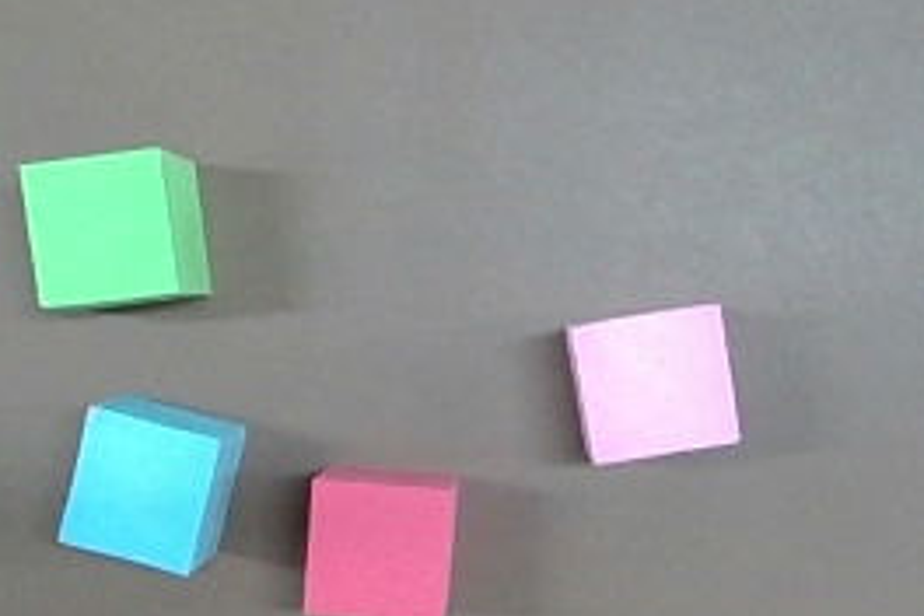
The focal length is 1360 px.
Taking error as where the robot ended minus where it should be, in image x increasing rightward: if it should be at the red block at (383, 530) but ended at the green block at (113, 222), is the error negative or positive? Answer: Negative
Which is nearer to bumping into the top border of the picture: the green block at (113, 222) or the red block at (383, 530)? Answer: The green block
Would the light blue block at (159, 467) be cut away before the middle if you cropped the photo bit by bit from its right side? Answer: No
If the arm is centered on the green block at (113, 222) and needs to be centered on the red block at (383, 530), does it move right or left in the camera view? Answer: Right
